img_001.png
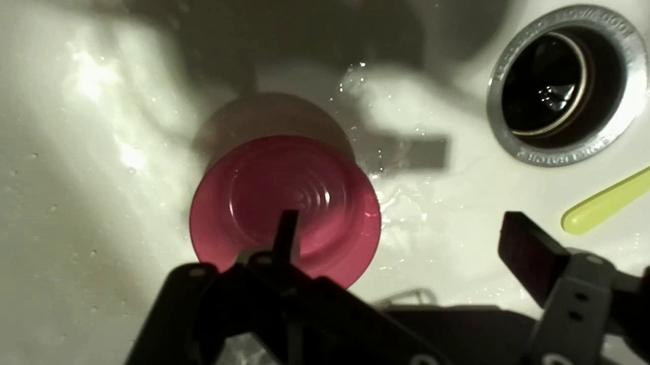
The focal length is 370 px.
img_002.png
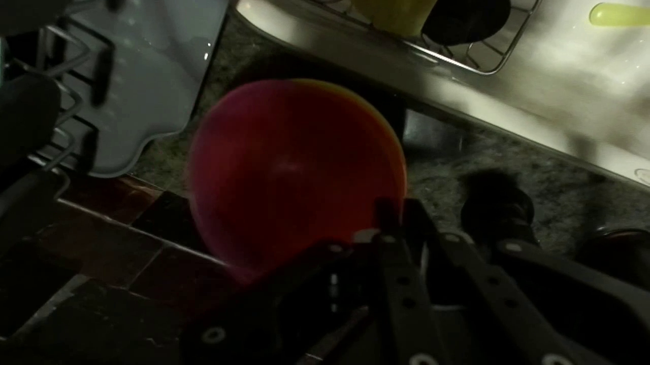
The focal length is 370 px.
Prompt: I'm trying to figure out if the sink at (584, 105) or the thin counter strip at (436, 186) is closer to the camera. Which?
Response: thin counter strip

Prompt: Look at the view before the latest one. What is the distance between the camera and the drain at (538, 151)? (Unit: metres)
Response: 0.280

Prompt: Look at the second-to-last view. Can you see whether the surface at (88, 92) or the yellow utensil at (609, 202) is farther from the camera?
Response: yellow utensil at (609, 202)

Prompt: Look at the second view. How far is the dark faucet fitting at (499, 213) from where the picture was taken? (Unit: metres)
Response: 0.251

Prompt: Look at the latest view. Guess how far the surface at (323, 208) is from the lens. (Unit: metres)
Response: 0.212

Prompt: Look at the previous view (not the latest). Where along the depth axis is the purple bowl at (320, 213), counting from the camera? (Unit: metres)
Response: 0.254

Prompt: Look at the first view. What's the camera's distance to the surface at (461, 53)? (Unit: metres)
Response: 0.253

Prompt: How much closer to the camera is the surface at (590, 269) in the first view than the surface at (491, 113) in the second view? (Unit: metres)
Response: 0.159

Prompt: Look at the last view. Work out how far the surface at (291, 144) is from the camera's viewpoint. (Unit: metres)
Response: 0.205

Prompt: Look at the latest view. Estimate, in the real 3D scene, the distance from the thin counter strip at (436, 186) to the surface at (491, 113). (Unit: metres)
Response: 0.067

